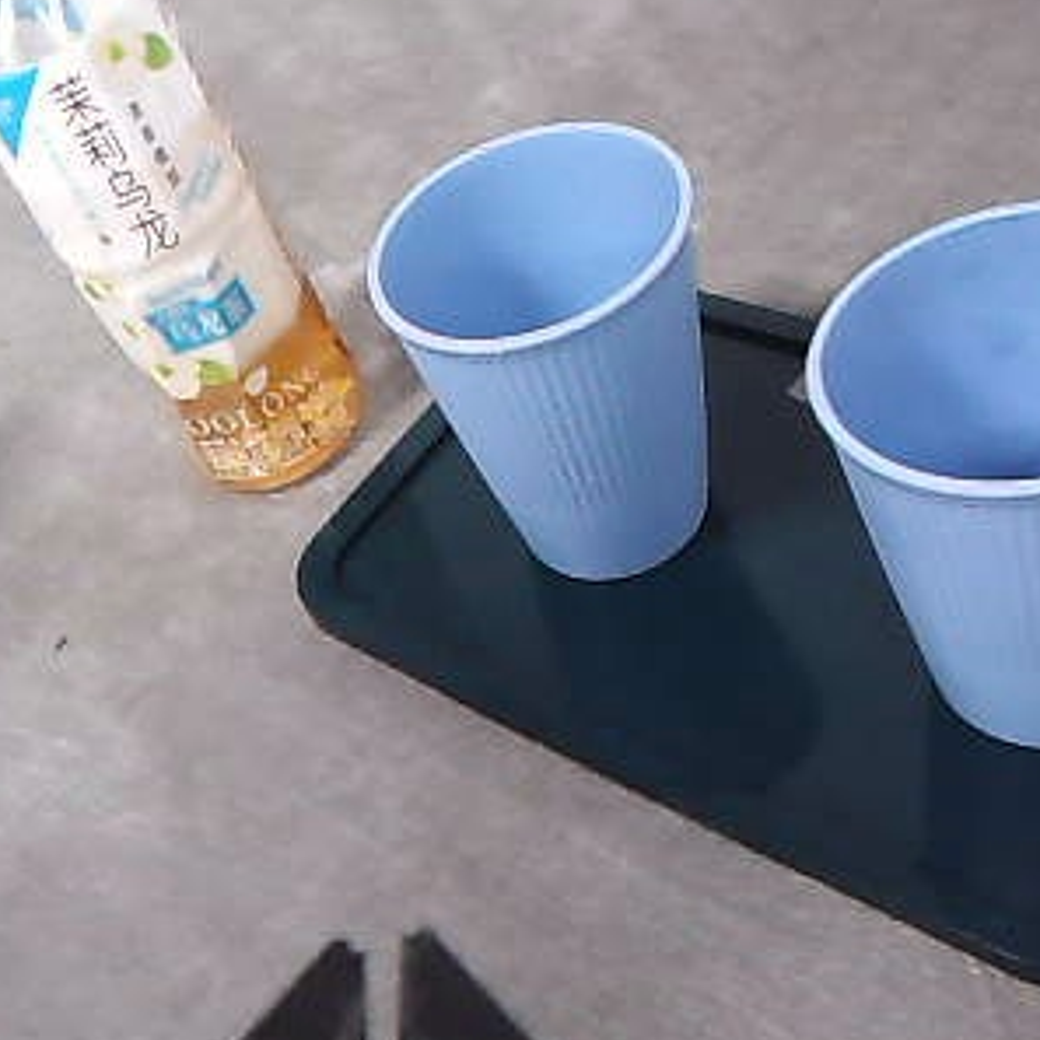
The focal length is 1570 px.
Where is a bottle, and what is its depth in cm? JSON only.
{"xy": [61, 54], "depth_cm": 40.7}
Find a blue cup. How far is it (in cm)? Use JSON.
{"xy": [537, 264], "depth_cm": 43.5}
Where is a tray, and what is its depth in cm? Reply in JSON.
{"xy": [740, 684], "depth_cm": 42.0}
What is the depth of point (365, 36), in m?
0.69
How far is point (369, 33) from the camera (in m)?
0.69
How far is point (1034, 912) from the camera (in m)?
0.36
